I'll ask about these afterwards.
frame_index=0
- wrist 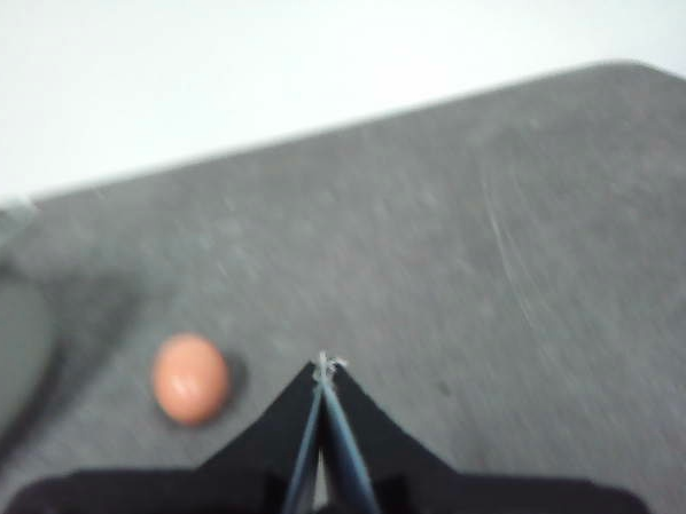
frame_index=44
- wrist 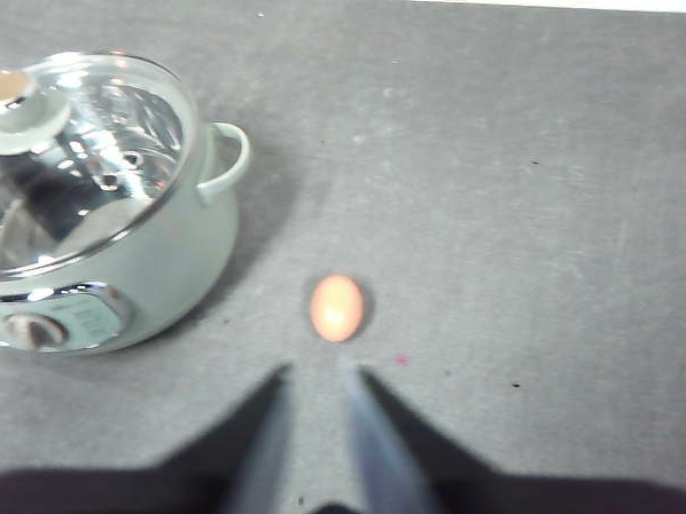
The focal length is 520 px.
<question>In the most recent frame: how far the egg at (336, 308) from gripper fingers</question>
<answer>28.3cm.</answer>
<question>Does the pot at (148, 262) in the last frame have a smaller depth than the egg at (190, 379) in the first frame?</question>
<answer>No.</answer>
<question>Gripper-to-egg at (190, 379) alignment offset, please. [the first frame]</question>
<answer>Left by 8.0cm, down by 9.5cm.</answer>
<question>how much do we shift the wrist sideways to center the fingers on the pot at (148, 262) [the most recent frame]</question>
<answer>Left by 13.0cm.</answer>
